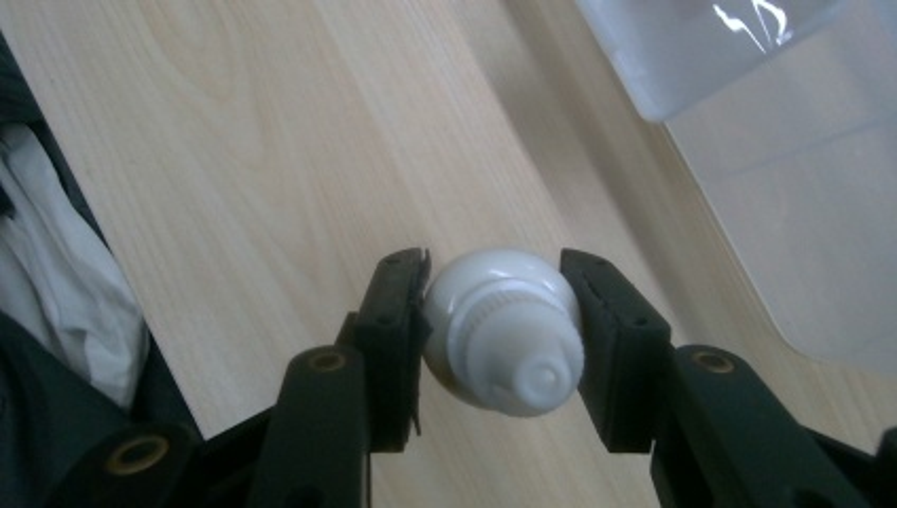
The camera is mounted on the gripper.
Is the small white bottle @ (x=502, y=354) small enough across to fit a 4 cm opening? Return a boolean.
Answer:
True
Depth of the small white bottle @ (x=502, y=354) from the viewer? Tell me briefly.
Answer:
The camera is 7.1 cm from the small white bottle @ (x=502, y=354).
